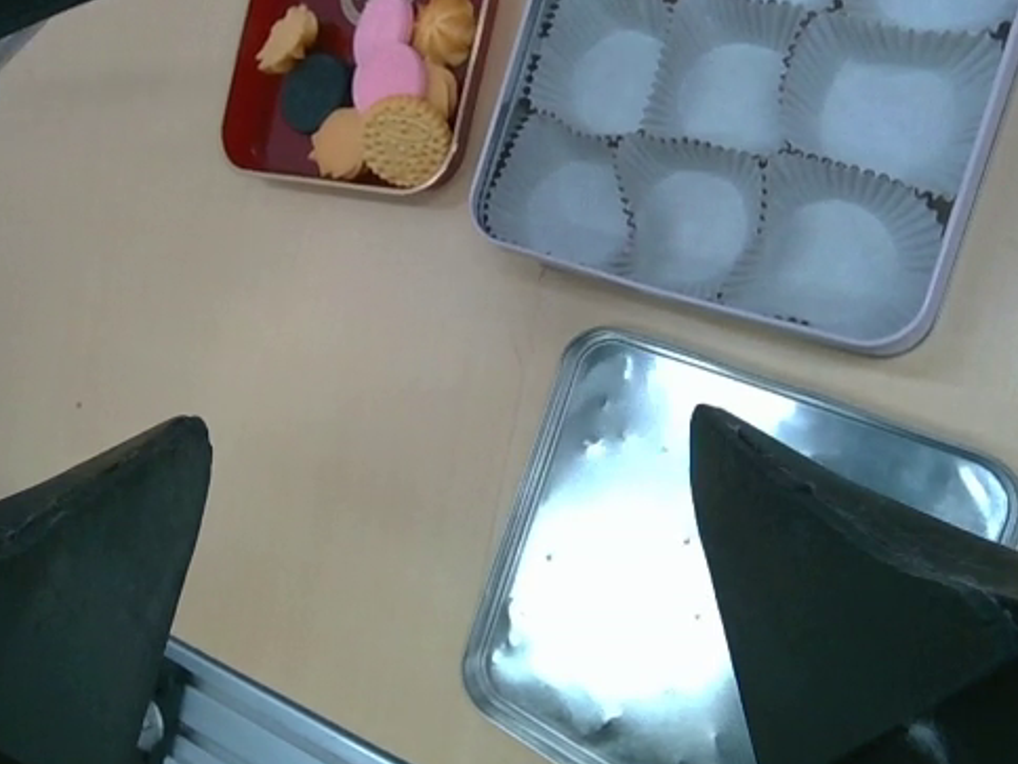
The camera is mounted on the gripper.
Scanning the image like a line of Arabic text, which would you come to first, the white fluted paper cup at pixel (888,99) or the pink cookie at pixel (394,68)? The white fluted paper cup
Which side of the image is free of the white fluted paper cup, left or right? Left
